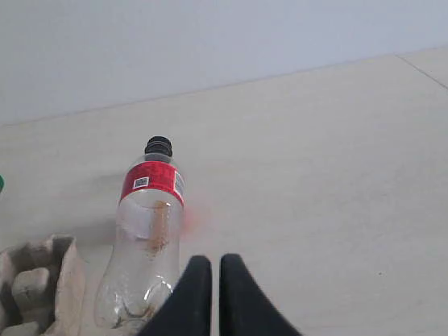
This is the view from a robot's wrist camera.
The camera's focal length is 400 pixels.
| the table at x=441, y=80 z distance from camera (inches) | 22 |
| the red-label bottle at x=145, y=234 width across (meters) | 0.06 |
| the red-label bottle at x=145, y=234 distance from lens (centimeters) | 37 |
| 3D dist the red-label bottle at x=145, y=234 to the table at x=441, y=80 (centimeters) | 47 |
